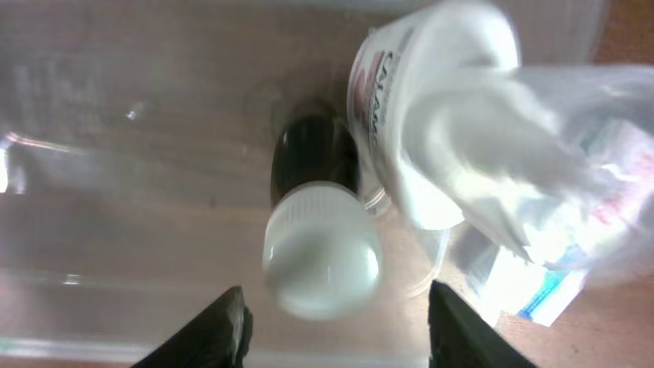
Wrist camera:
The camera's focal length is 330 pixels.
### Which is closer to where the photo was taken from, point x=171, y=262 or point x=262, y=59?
point x=262, y=59

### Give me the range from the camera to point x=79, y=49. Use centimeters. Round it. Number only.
17

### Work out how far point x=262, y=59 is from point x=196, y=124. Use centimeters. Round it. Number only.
5

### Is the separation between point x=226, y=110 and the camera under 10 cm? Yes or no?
no

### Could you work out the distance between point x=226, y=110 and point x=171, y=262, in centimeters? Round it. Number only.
11

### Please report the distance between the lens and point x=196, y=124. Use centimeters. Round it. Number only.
19

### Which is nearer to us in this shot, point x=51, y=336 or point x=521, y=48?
point x=521, y=48

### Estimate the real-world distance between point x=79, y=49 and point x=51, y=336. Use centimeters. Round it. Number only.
20

